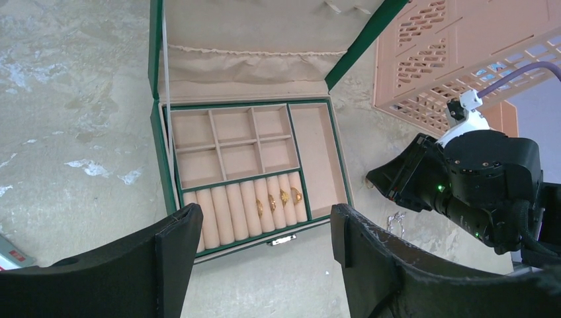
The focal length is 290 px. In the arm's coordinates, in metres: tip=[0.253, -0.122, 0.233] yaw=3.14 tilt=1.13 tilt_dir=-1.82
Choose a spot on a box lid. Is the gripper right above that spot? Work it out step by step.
Box lid: at (262, 49)
Where the gripper would land: (191, 220)
Gap right in the picture ~ 0.037 m
Gap up in the picture ~ 0.173 m
Picture right, in the arm's axes = (cos(yaw), sin(yaw)) = (cos(3.14), sin(3.14)) = (-1.000, 0.002)
Picture up, in the arm's axes = (-sin(yaw), cos(yaw)) = (-0.002, -1.000)
Move = gap right * picture right + gap up * picture up = 0.037 * (-1.000, 0.002) + 0.173 * (-0.002, -1.000) = (-0.037, -0.173) m
Goal = tip + move = (0.253, -0.122) + (-0.037, -0.173) = (0.216, -0.295) m
Length of the move = sqrt((-0.037)**2 + (-0.173)**2) = 0.177 m
Lined up (within 0.02 m)? 0.177 >= 0.02, so no
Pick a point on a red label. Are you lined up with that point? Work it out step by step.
Red label: at (14, 253)
Where the gripper would land: (191, 220)
Gap right in the picture ~ -0.154 m
Gap up in the picture ~ -0.031 m
Picture right, in the arm's axes = (cos(yaw), sin(yaw)) = (cos(3.14), sin(3.14)) = (-1.000, 0.002)
Picture up, in the arm's axes = (-sin(yaw), cos(yaw)) = (-0.002, -1.000)
Move = gap right * picture right + gap up * picture up = -0.154 * (-1.000, 0.002) + (-0.031) * (-0.002, -1.000) = (0.154, 0.031) m
Goal = tip + move = (0.253, -0.122) + (0.154, 0.031) = (0.407, -0.091) m
Length of the move = sqrt(0.154**2 + 0.031**2) = 0.157 m
Lined up (within 0.02 m)? 0.157 >= 0.02, so no
